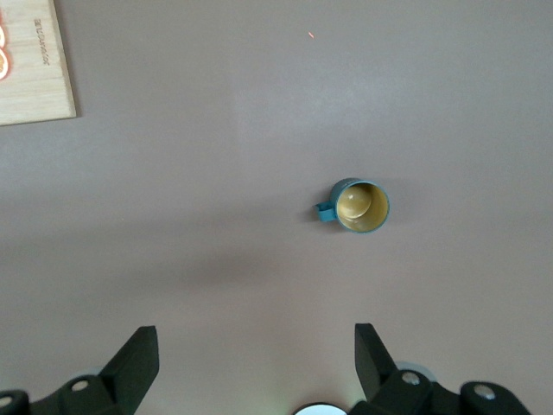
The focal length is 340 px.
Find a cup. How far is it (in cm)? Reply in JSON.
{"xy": [358, 203], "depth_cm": 59.5}
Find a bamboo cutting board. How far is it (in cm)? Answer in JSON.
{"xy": [35, 86], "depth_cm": 55.2}
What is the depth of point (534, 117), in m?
0.569
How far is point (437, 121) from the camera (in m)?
0.572
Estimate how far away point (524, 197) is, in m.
0.593
